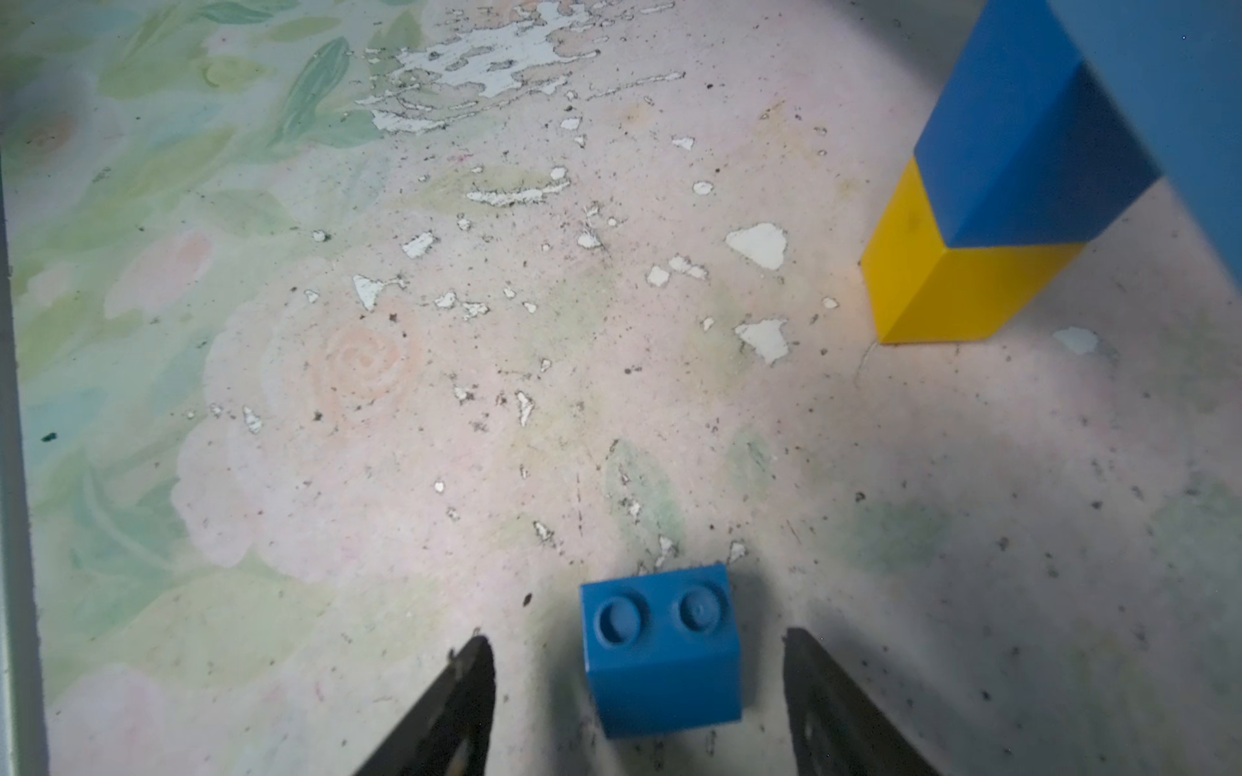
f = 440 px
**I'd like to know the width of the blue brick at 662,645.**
3.1 centimeters.

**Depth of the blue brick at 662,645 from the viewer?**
8.8 centimeters.

